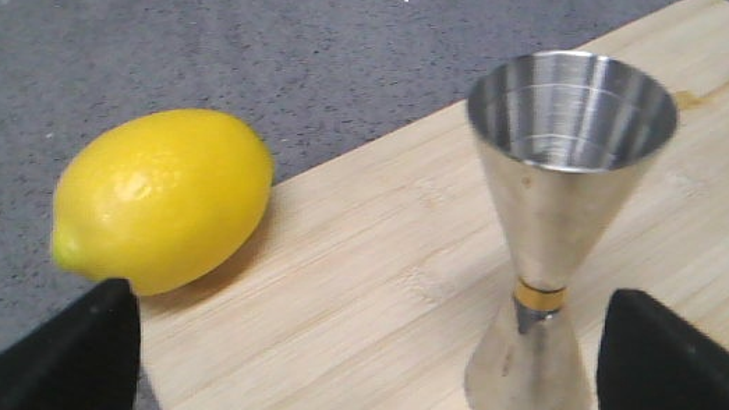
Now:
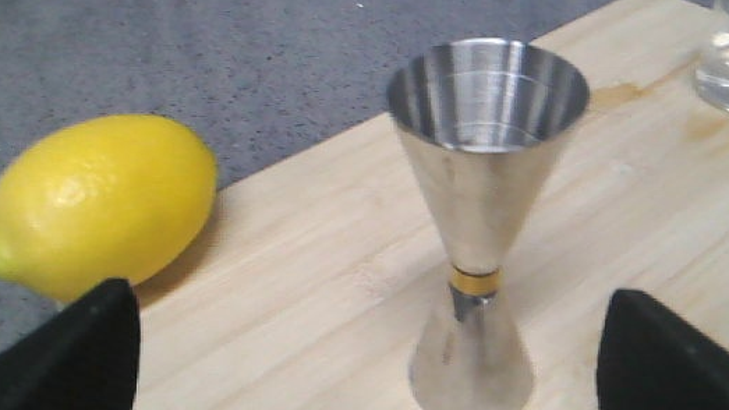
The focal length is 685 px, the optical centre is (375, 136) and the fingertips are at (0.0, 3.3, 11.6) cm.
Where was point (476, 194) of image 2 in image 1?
[553, 212]
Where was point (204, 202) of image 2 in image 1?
[260, 200]
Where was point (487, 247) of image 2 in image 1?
[558, 264]
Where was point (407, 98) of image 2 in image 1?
[486, 108]
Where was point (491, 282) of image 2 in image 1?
[557, 298]
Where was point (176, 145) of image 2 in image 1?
[236, 142]
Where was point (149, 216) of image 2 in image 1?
[211, 212]
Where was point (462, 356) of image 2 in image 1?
[522, 370]
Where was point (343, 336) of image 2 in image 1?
[398, 341]
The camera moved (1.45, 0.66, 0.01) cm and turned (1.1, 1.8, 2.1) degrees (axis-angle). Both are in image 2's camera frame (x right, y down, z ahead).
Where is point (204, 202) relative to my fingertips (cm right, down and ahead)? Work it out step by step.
Match in image 1: (260, 200)
Lens distortion: small
Without the rotation = (260, 200) rotated by (-1.1, -1.8, -2.1) degrees = (240, 218)
Parallax in x = 240 − 204 = 36 px
Pixels from centre = 240 − 375 = -135 px
Depth = (focal length × move right − pixels from centre × move ahead) / parallax = (685 × 1.45 − (-135) × 0.01) / 36 = (993.25 − (-1.35)) / 36 = 994.6 / 36 = 27.6 cm
Right of the camera = (x − centre x) × depth / focal length = (204 − 375) × 27.6 / 685 = -6.9 cm
Down from the camera = (y − centre y) × depth / focal length = (202 − 136) × 27.6 / 685 = 2.7 cm
Offset = (right, down, depth) − fingertips = (-6.9, 2.7, 27.6) − (0.0, 3.3, 11.6) = (-6.9, -0.6, 16.0) cm
Between the fingers? no
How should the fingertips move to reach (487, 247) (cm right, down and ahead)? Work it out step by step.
Match in image 1: (558, 264)
Lens distortion: small
Without the rotation = (558, 264) rotated by (-1.1, -1.8, -2.1) degrees = (541, 270)
Parallax in x = 541 − 487 = 54 px
Pixels from centre = 541 − 375 = 166 px
Depth = (focal length × move right − pixels from centre × move ahead) / parallax = (685 × 1.45 − 166 × 0.01) / 54 = (993.25 − 1.66) / 54 = 991.59 / 54 = 18.4 cm
Right of the camera = (x − centre x) × depth / focal length = (487 − 375) × 18.4 / 685 = 3.0 cm
Down from the camera = (y − centre y) × depth / focal length = (247 − 136) × 18.4 / 685 = 3.0 cm
Offset = (right, down, depth) − fingertips = (3.0, 3.0, 18.4) − (0.0, 3.3, 11.6) = (3.0, -0.3, 6.8) cm
Between the fingers? no
